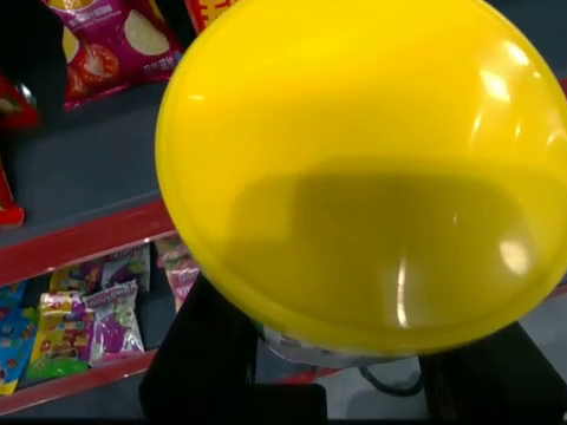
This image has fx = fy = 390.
The point at x=1, y=216 appears at a camera distance of 37.9 centimeters.
For the point at x=115, y=93 versus the point at x=64, y=210, closer to the camera is the point at x=64, y=210.
The point at x=70, y=311 is at a depth of 75.1 centimeters.
The distance between the lens and the point at x=11, y=102 is 46.8 centimeters.
From the viewpoint of this photo, the point at x=47, y=201 is 39.5 centimeters away.
